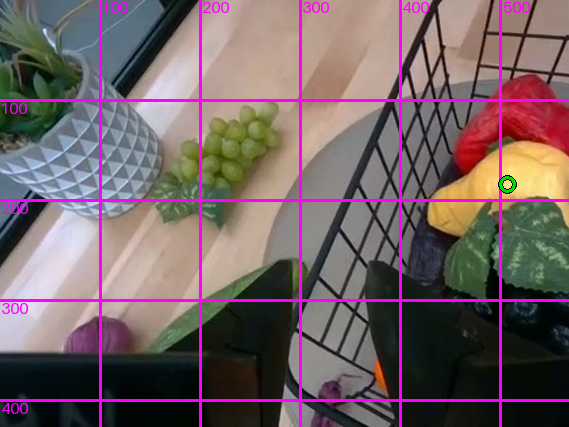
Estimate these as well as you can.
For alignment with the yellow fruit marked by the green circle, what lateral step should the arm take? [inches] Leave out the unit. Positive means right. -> 4.4
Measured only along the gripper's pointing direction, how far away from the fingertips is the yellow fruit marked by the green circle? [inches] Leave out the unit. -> 4.5
